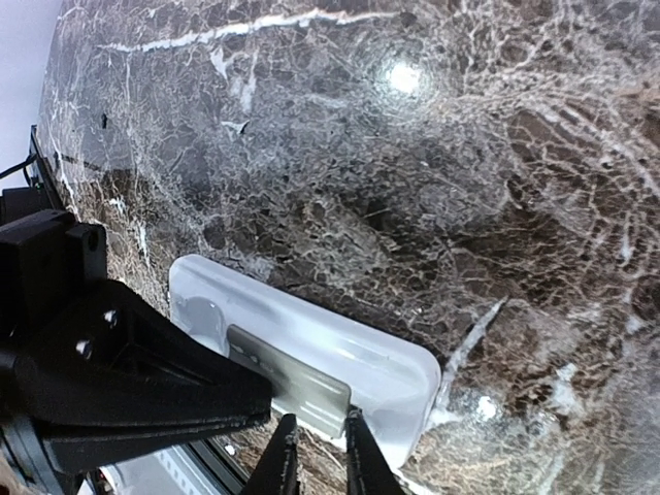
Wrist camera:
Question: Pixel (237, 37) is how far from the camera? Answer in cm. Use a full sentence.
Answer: Judging by eye, pixel (237, 37) is 13.7 centimetres from the camera.

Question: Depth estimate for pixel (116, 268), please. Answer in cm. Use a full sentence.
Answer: Judging by eye, pixel (116, 268) is 24.4 centimetres from the camera.

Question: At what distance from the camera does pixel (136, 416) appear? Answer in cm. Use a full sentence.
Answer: Judging by eye, pixel (136, 416) is 8.5 centimetres from the camera.

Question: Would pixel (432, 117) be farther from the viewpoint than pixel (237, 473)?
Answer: nope

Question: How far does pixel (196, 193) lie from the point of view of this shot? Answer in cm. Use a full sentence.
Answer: Pixel (196, 193) appears at a camera distance of 16.7 centimetres.

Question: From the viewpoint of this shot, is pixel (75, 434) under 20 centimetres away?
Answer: yep

